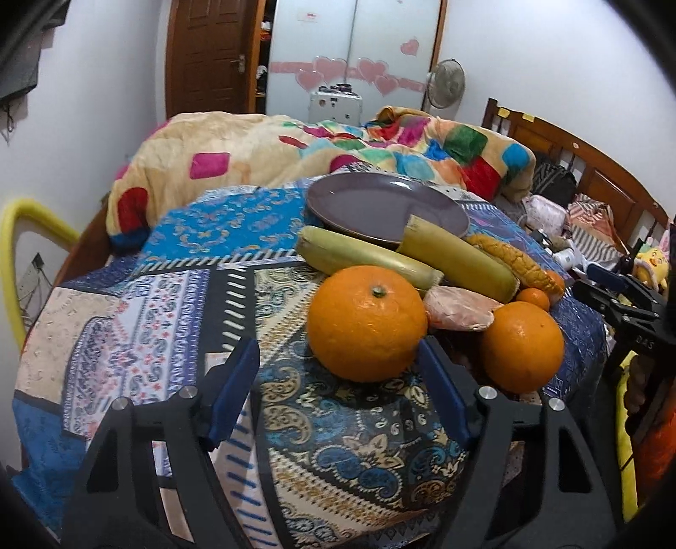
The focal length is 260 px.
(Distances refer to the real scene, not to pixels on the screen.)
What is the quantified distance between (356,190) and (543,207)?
36.14 inches

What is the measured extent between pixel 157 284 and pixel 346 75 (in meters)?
2.141

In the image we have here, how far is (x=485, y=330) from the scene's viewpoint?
139 mm

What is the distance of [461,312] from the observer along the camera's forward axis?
12.0 centimetres

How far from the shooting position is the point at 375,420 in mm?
119

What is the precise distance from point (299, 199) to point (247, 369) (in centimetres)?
25.5

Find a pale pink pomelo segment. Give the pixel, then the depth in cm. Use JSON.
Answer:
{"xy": [459, 313], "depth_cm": 12.0}

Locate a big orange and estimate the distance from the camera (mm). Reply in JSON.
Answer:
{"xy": [366, 323], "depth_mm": 115}

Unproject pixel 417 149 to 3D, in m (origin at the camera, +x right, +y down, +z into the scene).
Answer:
(0.285, -0.445, 0.838)

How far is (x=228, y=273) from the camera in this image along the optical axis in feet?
0.660

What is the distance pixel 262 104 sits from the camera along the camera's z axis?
164.8cm

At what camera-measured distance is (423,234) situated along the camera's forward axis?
18.3cm

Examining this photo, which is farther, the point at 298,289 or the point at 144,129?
the point at 144,129

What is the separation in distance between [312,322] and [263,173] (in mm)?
453

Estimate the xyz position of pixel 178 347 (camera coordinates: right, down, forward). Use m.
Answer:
(-0.103, 0.048, 0.140)

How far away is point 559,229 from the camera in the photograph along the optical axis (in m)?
0.741

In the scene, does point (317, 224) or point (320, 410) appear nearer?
point (320, 410)

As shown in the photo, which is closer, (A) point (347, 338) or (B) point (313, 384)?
(A) point (347, 338)

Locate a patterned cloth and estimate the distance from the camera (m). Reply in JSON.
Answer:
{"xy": [140, 338], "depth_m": 0.137}

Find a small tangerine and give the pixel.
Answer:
(533, 298)

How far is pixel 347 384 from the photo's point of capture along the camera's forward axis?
13.8cm

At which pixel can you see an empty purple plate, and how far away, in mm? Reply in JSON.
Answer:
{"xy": [372, 203], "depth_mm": 316}
